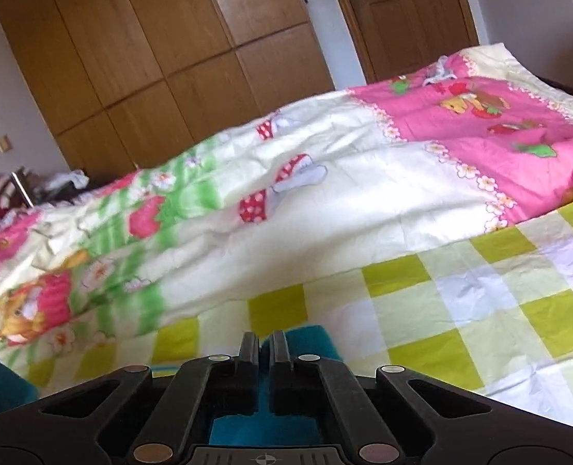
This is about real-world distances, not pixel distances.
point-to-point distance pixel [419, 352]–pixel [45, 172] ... 2.3 metres
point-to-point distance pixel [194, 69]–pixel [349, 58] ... 1.1 metres
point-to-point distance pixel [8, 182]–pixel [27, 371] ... 1.3 metres
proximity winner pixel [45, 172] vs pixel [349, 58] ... pixel [45, 172]
